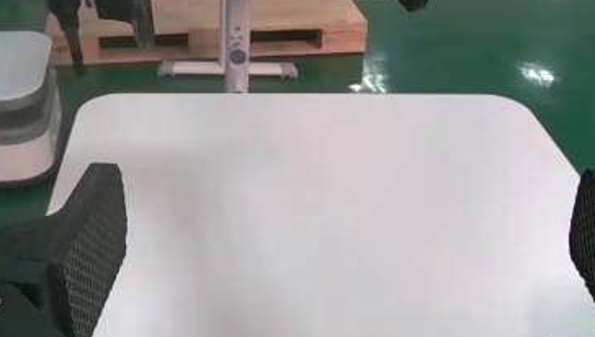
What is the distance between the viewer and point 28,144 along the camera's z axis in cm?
189.4

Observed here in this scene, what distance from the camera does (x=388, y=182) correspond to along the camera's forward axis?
754mm

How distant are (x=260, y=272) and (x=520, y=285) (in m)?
0.231

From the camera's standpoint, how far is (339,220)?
0.706 metres

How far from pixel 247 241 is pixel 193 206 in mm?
80

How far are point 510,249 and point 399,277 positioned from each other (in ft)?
0.373

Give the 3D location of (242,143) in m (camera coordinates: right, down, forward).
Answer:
(-0.062, -0.030, 0.822)

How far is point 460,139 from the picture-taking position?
0.810 meters

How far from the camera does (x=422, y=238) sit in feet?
2.228

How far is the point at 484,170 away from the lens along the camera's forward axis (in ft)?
2.503

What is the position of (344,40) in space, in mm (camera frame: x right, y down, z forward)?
(173, -475, 2621)

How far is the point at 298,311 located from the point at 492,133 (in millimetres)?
349

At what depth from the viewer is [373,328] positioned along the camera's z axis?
0.594 meters

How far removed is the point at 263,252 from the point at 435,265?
0.520 feet

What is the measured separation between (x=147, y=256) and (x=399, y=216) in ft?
0.805

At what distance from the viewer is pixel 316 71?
258.6 cm

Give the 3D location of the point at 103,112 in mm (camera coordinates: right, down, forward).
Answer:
(-240, -70, 887)

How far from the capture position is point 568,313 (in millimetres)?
603
